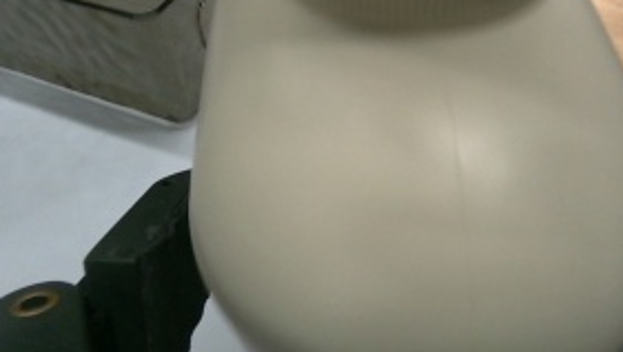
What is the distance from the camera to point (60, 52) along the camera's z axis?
277mm

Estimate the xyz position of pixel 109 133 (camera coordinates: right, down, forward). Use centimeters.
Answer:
(-11.9, -2.5, 28.8)

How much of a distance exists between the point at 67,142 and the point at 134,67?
6.8 cm

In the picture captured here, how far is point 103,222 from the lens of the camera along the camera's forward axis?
0.253 metres

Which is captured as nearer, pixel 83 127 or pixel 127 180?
pixel 127 180

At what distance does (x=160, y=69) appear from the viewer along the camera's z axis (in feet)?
0.827

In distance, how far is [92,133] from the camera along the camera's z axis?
28.9cm

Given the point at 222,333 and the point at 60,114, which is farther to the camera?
the point at 60,114

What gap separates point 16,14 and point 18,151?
77 millimetres

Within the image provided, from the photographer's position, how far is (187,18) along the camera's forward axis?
0.247 meters

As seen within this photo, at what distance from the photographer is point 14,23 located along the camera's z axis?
0.898 ft

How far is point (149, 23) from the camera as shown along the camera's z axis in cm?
22.7

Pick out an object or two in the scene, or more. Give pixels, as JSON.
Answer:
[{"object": "bottle", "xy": [424, 193]}]

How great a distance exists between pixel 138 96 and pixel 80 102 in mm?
50

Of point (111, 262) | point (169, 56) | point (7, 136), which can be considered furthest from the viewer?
point (7, 136)

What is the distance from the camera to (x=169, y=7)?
0.232m

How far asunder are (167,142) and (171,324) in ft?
0.722

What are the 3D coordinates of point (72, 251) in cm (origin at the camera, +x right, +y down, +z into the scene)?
(-11.9, 3.8, 24.4)
